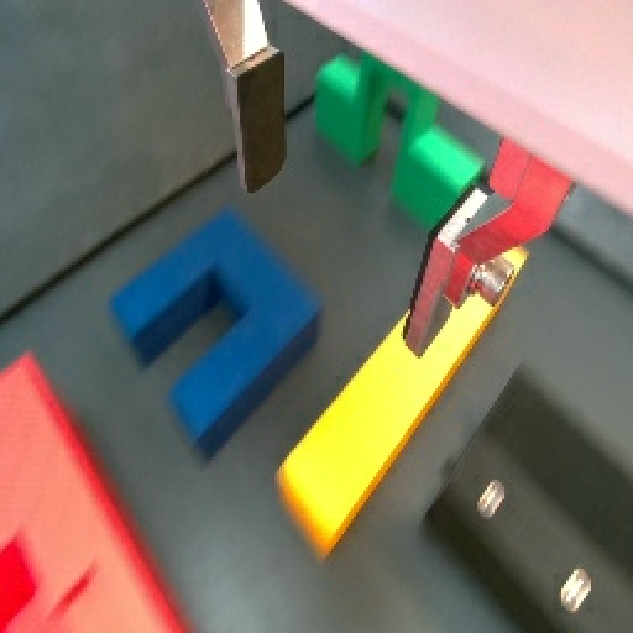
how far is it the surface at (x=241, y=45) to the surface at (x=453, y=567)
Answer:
Approx. 21.8 cm
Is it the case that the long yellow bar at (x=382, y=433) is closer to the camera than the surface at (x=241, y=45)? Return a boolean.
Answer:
False
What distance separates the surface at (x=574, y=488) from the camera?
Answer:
Approx. 21.8 cm
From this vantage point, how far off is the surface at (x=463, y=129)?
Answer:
Approx. 37.0 cm
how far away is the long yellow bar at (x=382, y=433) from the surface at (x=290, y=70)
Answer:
Approx. 30.0 cm
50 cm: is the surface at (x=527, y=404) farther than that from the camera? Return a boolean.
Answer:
False
